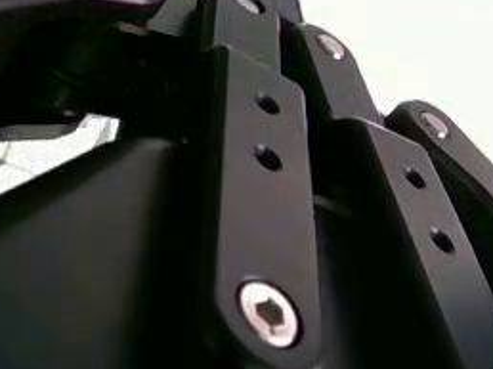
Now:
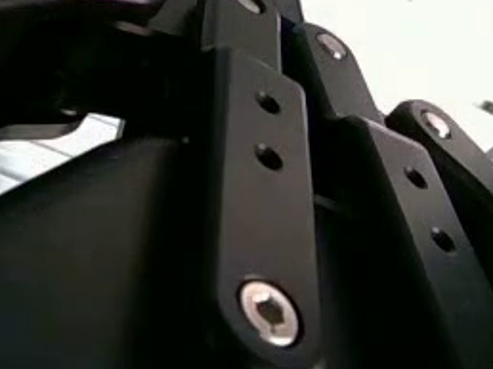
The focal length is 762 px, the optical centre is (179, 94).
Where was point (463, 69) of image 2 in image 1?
out of view
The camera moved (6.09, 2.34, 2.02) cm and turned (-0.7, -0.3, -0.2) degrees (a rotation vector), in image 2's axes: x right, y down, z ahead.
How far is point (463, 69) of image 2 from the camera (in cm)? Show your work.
Match in image 1: out of view, so can't triangulate
Estimated depth ≈ 42.6 cm
